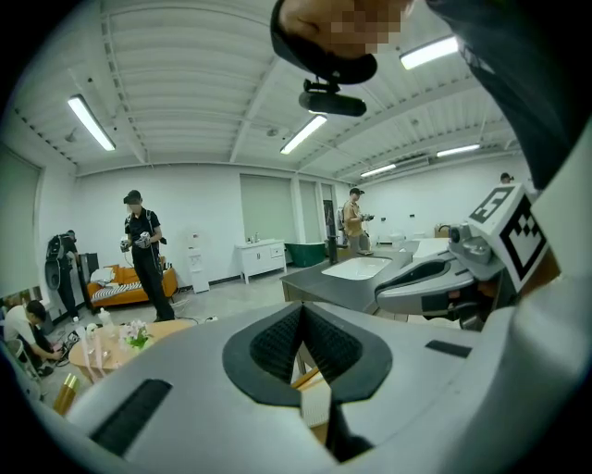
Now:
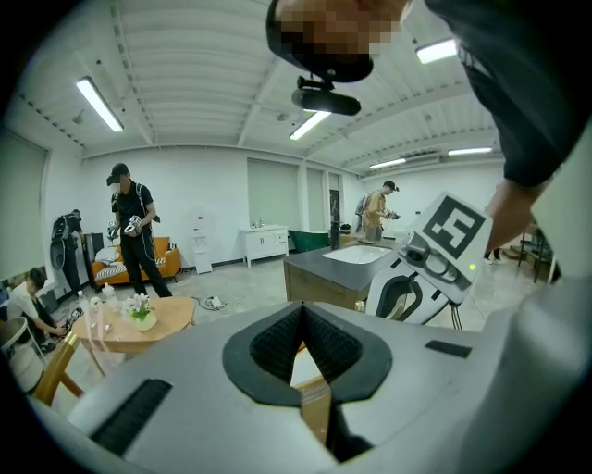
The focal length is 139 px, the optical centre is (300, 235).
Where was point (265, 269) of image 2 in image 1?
[264, 285]
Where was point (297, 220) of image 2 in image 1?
[293, 233]
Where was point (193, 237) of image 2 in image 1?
[189, 256]
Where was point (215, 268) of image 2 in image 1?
[212, 287]
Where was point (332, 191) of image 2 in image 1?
[325, 201]
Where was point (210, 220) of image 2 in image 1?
[205, 238]
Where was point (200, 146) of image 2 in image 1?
[192, 164]
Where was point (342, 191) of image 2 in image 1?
[335, 200]
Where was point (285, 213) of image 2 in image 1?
[280, 227]
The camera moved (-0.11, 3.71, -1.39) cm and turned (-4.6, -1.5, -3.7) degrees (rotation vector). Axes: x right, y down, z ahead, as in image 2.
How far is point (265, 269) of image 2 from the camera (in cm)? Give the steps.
Same point in image 1: (264, 285)
Lens distortion: small
Corrected for the turn = (264, 285) rotated by (4.6, 1.5, 3.7) degrees = (266, 270)
Shift in x = 266 - 265 = 1 px, too small to triangulate
Depth by eye ≈ 258.3 cm
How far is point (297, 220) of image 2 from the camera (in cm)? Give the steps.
Same point in image 1: (293, 233)
Lens distortion: small
Corrected for the turn = (293, 233) rotated by (4.6, 1.5, 3.7) degrees = (297, 221)
Shift in y = 221 - 220 = 1 px, too small to triangulate
Depth by eye ≈ 405.3 cm
